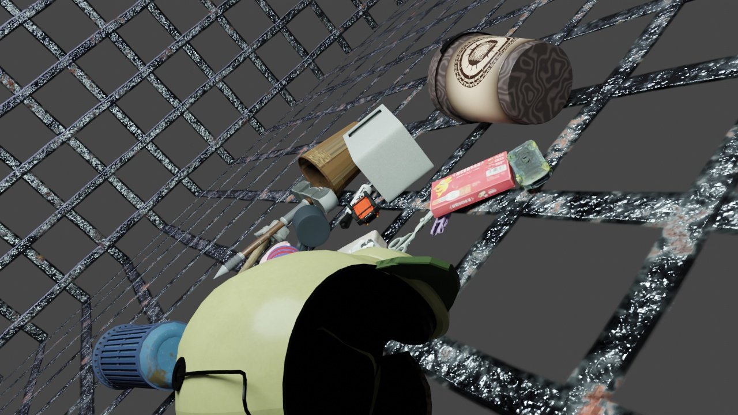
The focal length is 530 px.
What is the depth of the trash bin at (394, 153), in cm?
111.5
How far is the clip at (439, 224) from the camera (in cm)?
83.0
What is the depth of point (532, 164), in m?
0.747
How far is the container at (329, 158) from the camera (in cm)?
128.8
